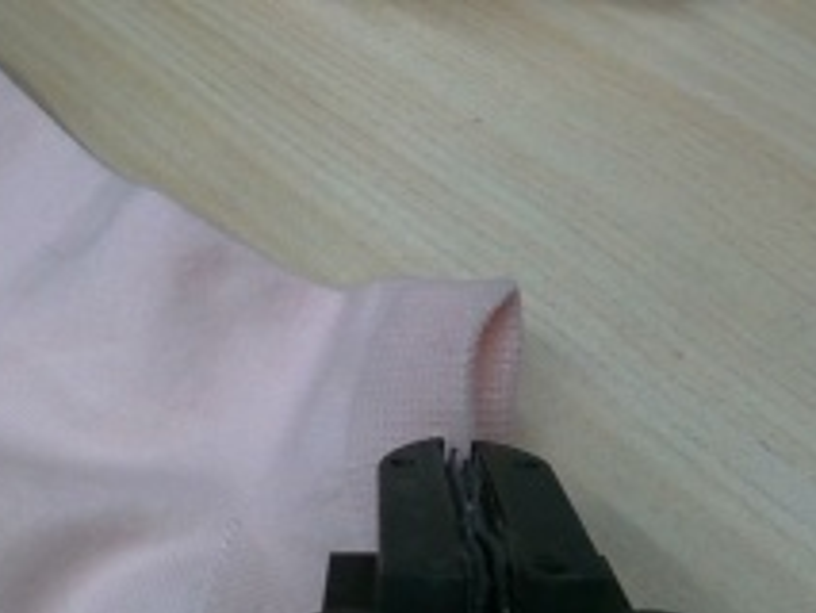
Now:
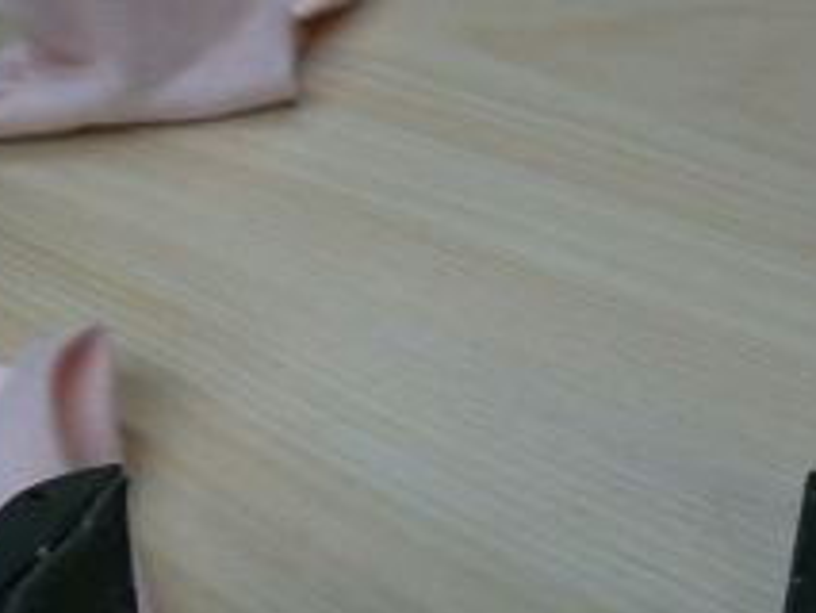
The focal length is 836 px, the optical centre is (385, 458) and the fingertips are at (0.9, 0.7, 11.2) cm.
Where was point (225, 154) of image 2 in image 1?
[596, 39]
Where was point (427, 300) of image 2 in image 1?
out of view
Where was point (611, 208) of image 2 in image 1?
out of view
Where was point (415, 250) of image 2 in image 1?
out of view
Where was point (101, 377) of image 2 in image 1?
[507, 354]
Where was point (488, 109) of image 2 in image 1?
out of view
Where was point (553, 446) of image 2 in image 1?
out of view
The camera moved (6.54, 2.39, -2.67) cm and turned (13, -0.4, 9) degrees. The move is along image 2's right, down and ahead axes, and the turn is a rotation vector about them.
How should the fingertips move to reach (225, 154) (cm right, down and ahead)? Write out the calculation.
Match in image 1: (596, 39)
Lens distortion: small
Without the rotation = (596, 39) rotated by (-13, 0.4, -9) degrees = (536, 229)
Disparity in x = 536 − 225 = 311 px
Pixels from centre = 536 − 385 = 151 px
Depth = (focal length × move right − pixels from centre × move ahead) / disparity = (836 × 6.54 − 151 × (-2.67)) / 311 = (5467.44 − (-403.17)) / 311 = 5870.61 / 311 = 18.9 cm
Right of the camera = (x − centre x) × depth / focal length = (225 − 385) × 18.9 / 836 = -3.6 cm
Down from the camera = (y − centre y) × depth / focal length = (154 − 458) × 18.9 / 836 = -6.9 cm
Offset = (right, down, depth) − fingertips = (-3.6, -6.9, 18.9) − (0.9, 0.7, 11.2) = (-4.5, -7.6, 7.7) cm
Between the fingers? no
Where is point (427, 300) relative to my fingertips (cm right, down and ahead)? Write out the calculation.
Match in image 1: out of view, so can't triangulate
Depth by eye ≈ 15.6 cm
Right of the camera = (x − centre x) × depth / focal length = (427 − 385) × 15.6 / 836 = 0.8 cm
Down from the camera = (y − centre y) × depth / focal length = (300 − 458) × 15.6 / 836 = -2.9 cm
Offset = (right, down, depth) − fingertips = (0.8, -2.9, 15.6) − (0.9, 0.7, 11.2) = (-0.1, -3.6, 4.4) cm
Between the fingers? no
